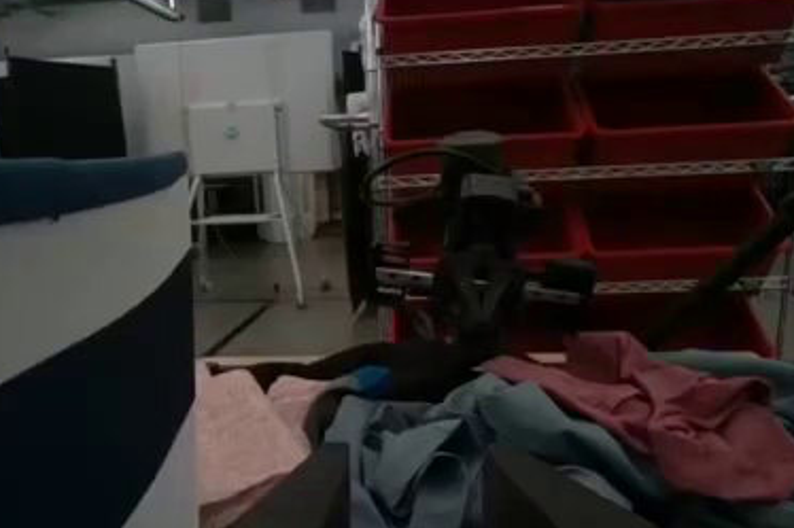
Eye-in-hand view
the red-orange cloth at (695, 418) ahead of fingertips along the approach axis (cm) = 30
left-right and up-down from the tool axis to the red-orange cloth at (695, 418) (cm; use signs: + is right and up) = [+20, -13]
